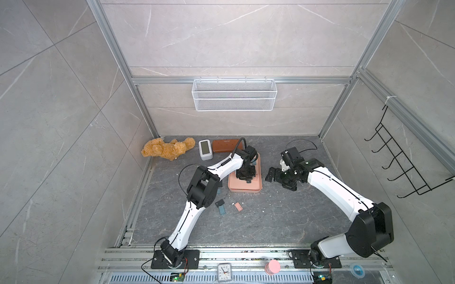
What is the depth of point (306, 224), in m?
0.854
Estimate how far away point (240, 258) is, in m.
0.768
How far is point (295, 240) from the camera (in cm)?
80.8
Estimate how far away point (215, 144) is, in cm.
116.7
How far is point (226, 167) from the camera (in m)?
0.671
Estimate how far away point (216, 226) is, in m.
0.844
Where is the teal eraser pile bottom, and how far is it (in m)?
(222, 211), 0.887 m
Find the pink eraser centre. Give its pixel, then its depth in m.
(239, 207), 0.897 m
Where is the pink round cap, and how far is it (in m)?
(273, 267), 0.654 m
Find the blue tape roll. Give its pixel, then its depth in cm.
(357, 270), 73.1 cm
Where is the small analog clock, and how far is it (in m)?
(224, 270), 0.712 m
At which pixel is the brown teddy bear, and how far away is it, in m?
(171, 150), 1.008 m
